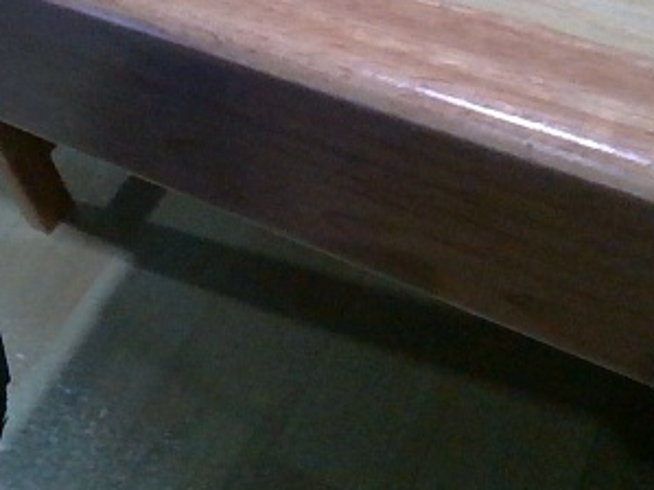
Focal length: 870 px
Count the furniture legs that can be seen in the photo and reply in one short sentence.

One furniture leg is visible.

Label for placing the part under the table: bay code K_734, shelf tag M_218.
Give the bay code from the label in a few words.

Bay code K_734

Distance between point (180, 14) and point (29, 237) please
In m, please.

0.905 meters.

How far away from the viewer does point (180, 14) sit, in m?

0.117 meters.

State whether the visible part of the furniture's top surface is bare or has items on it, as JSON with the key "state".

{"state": "bare"}

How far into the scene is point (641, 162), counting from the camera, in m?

0.099 meters.

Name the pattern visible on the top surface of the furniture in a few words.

Streaky wood grain

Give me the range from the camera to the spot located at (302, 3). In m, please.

0.116 meters.

